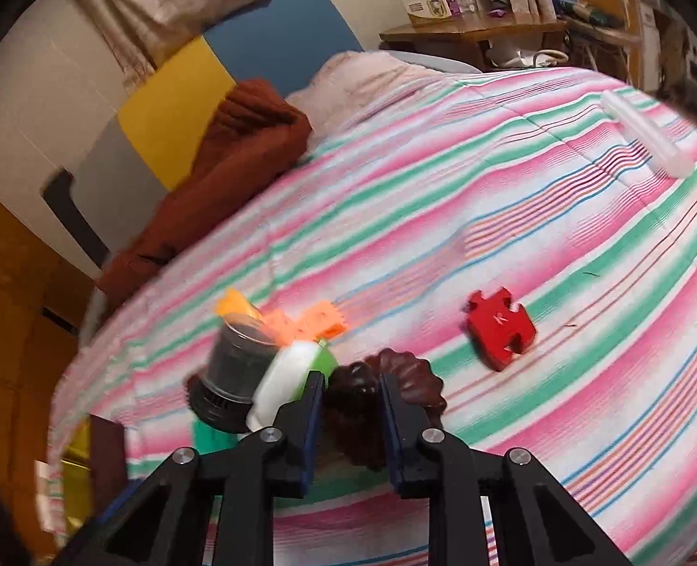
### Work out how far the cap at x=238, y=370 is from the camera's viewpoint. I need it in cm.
17.5 cm

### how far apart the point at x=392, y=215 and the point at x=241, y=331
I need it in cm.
16.5 cm

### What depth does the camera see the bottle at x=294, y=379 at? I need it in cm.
15.9 cm

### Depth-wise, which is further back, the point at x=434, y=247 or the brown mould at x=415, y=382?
The point at x=434, y=247

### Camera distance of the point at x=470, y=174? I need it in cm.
24.7 cm

